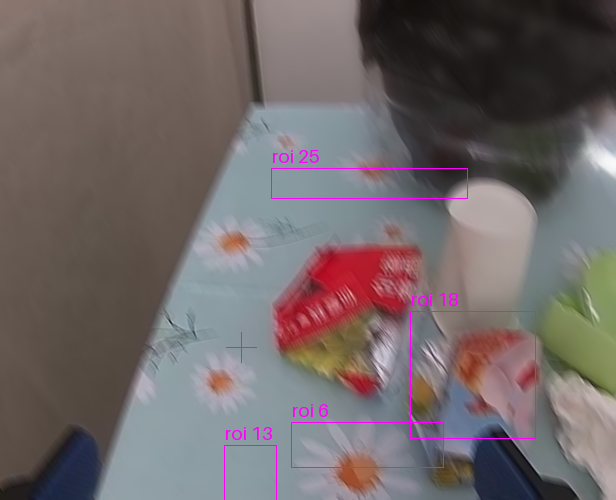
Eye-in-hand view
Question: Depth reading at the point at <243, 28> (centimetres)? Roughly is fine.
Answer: 128 cm

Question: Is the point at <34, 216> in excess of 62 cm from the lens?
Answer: No

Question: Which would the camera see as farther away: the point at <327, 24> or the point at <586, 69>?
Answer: The point at <327, 24>

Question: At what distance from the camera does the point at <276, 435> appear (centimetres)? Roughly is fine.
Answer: 25 cm

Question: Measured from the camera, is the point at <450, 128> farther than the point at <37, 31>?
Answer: No

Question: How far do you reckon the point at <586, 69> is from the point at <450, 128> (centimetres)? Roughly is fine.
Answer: 11 cm

